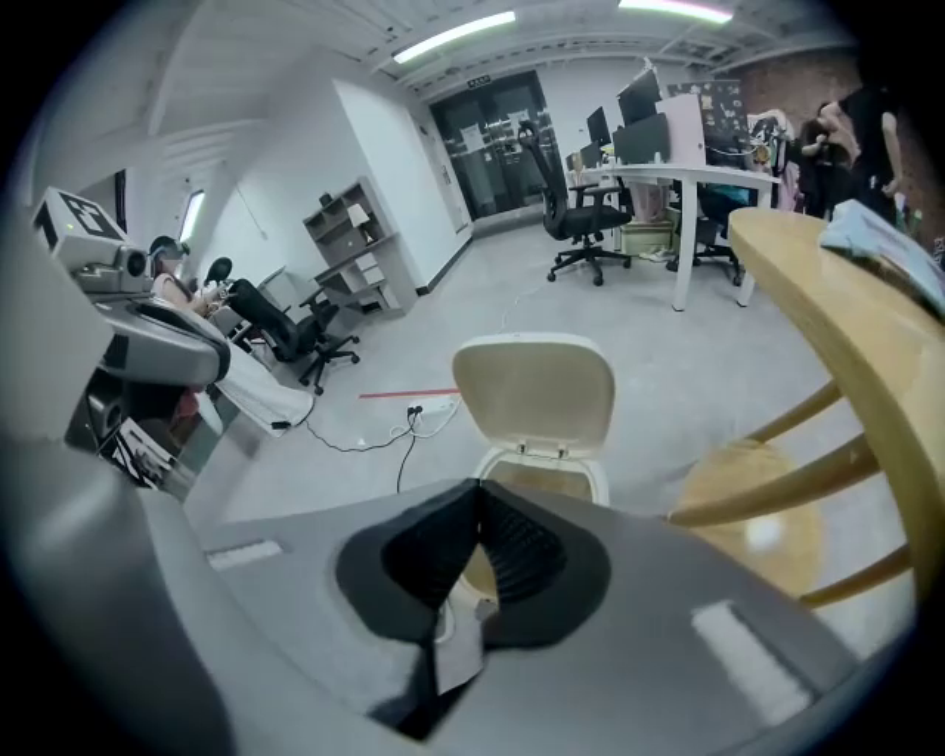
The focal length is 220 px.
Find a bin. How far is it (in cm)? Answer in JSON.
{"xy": [539, 399], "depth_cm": 25.3}
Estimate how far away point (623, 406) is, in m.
0.741
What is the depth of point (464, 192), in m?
3.193
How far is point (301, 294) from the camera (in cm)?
237.1
